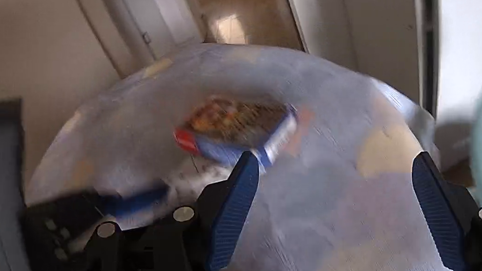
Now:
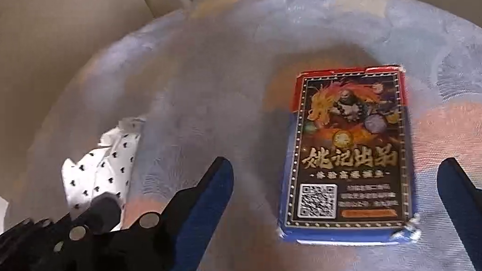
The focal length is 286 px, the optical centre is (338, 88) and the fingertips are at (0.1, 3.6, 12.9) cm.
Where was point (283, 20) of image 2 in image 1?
[197, 74]
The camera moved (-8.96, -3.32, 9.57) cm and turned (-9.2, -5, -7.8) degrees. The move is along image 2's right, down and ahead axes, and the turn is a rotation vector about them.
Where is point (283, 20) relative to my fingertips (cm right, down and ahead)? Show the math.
Match in image 1: (197, 74)
Lens distortion: too large to triangulate
Depth by eye: about 21.7 cm
Right of the camera: about -4.3 cm
Down from the camera: about -5.3 cm
From the fingertips = (right, down, depth) - fingertips = (-4.3, -5.3, 21.7) - (0.1, 3.6, 12.9) = (-4.4, -8.9, 8.8) cm
Is that point where the fingertips would close? no
